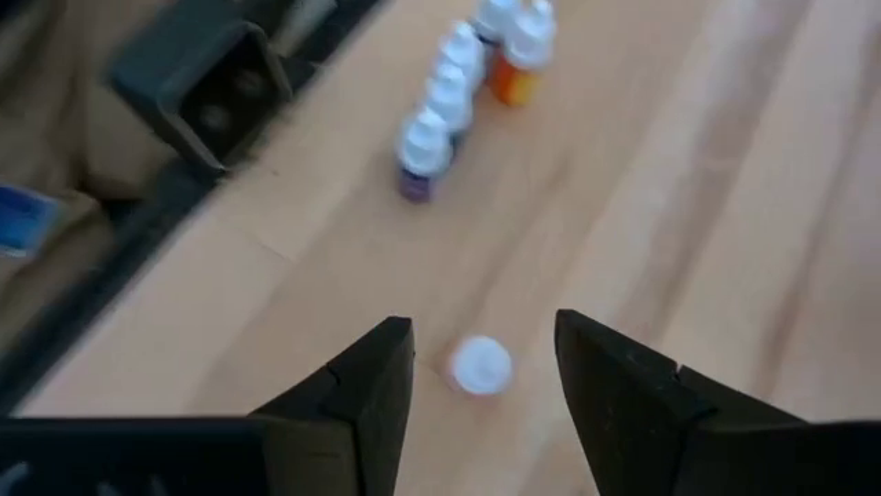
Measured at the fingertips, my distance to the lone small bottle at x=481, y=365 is 1.3 in.
